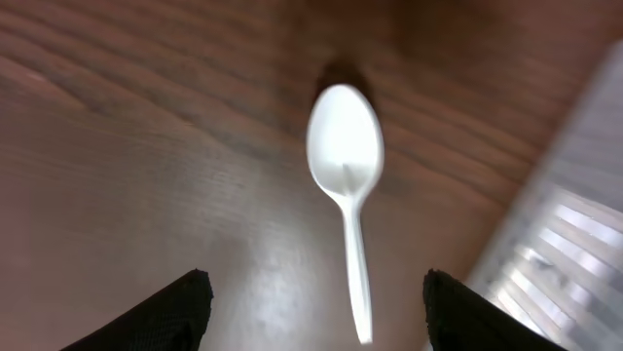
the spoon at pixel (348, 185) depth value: 0.17m
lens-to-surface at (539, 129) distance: 0.17m
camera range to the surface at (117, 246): 0.18m
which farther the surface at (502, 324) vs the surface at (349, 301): the surface at (349, 301)
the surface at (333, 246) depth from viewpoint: 0.19m
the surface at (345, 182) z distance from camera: 0.17m
